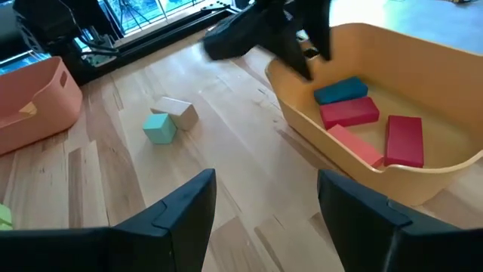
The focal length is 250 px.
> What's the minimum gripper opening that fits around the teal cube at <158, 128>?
1.7 in.
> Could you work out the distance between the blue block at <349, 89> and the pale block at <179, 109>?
8.9 in.
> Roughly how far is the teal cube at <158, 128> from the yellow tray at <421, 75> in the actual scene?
12.3 in.
